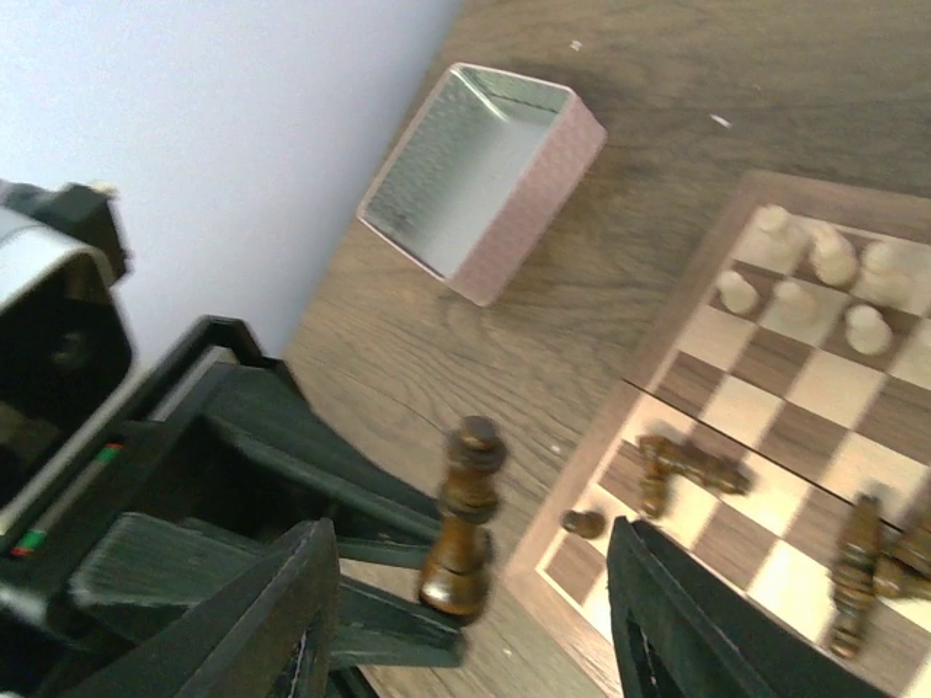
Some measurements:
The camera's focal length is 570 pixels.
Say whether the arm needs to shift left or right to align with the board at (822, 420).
Right
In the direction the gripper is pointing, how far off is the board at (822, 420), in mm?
153mm
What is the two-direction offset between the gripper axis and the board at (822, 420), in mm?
163mm to the right / 69mm down
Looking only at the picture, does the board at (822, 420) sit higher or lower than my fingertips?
Higher
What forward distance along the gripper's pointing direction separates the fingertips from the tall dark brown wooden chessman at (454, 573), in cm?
1.7cm
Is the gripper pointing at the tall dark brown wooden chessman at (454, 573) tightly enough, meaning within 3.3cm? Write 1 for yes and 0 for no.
1
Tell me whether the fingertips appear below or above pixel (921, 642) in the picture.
Above
